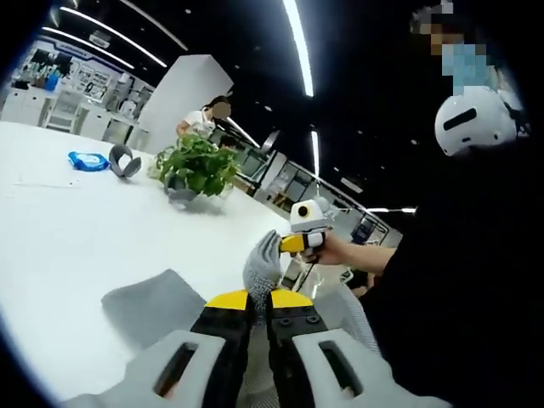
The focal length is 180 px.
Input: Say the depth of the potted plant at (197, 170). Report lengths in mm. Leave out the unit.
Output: 693
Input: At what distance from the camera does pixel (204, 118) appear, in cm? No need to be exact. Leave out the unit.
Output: 157
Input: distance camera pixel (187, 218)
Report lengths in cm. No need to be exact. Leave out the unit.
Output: 61
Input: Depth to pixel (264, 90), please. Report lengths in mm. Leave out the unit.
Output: 3301
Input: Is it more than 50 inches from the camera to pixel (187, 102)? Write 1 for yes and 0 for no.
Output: 1
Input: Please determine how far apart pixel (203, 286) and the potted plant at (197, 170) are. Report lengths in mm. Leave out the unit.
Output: 494
